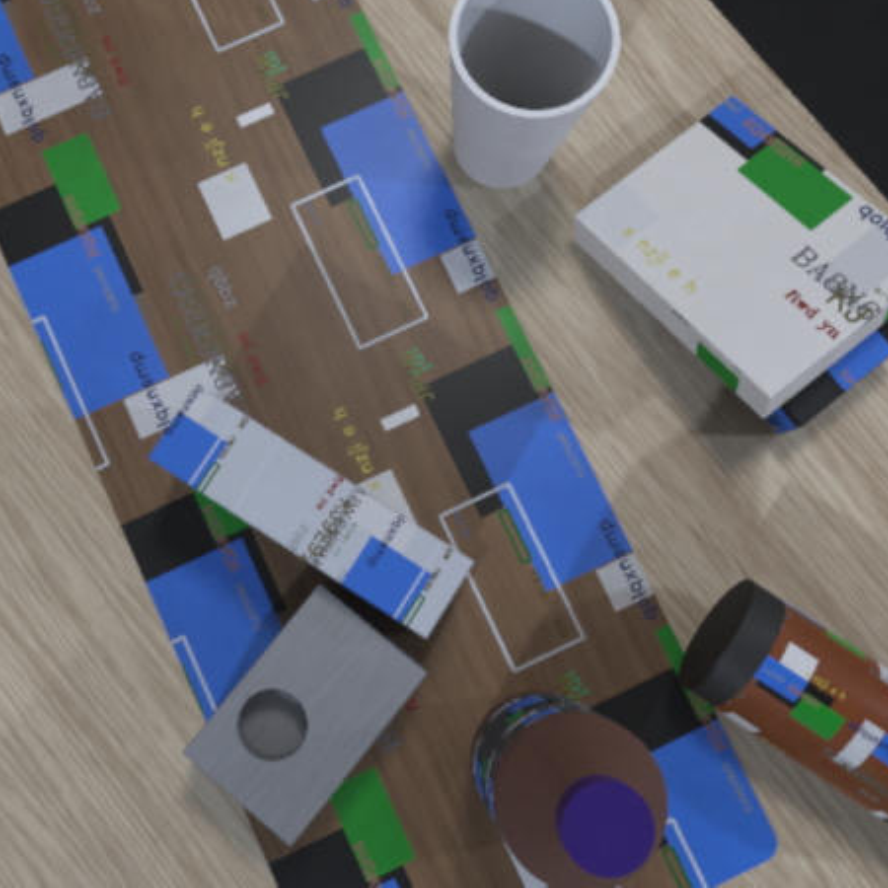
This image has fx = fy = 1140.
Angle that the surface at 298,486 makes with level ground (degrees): 0
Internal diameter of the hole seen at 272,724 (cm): 2.9
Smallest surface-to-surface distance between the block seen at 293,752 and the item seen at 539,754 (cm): 3.6
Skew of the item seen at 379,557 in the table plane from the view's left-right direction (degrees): 32
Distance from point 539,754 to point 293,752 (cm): 11.3
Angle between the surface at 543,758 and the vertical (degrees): 32
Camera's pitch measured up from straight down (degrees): 8
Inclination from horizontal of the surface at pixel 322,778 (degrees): 0
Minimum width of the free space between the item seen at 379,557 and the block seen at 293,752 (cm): 0.5
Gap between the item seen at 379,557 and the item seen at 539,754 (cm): 4.7
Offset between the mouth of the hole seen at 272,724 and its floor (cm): 2.0
